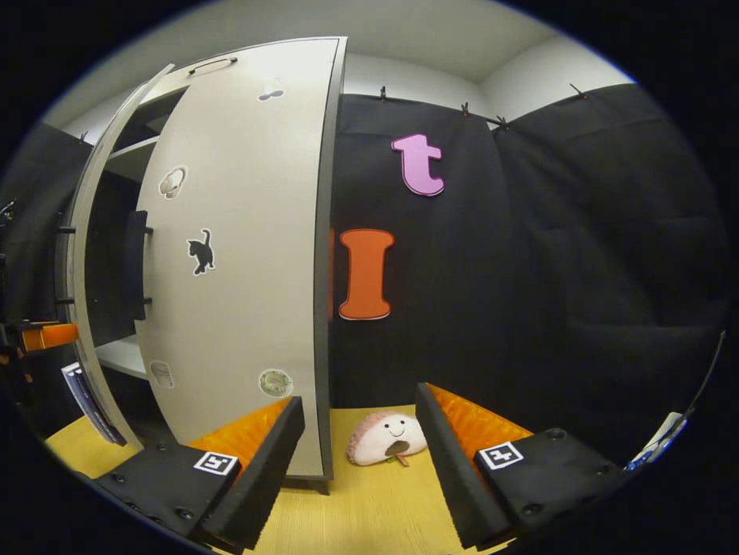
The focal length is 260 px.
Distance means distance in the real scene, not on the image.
**Kindly provide the distance between pixel (296, 256) and pixel (278, 174).**
12.0 cm

**What is the depth value of pixel (255, 135)?**
26.3 cm

**Depth to pixel (177, 373), please.**
24.5 cm

**what is distance of pixel (452, 383) to the camera**
82.6 cm

**Compute the depth of pixel (296, 256) in camera coordinates.**
28.4 cm

**Pixel (221, 445) is how far from the camera?**
7.2 cm

**Does pixel (278, 174) fall at a range of less than 10 cm from the camera? Return a boolean.**
false

**how far away is pixel (290, 132) from the camera in this shot**
27.5 cm

